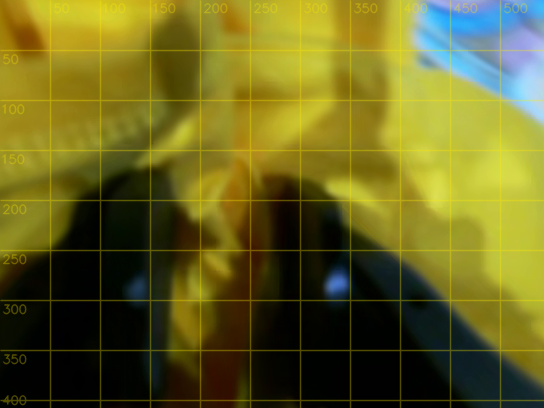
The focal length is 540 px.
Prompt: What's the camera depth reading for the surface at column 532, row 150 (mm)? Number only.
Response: 140

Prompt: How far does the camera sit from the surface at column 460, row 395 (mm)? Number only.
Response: 62

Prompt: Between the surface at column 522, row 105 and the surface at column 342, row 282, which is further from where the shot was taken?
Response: surface at column 522, row 105

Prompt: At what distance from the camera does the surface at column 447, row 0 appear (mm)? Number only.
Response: 142

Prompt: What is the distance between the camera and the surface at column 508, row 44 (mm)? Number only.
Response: 148

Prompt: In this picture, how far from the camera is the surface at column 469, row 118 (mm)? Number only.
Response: 133

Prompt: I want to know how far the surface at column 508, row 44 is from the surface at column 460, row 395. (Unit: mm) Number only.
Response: 113

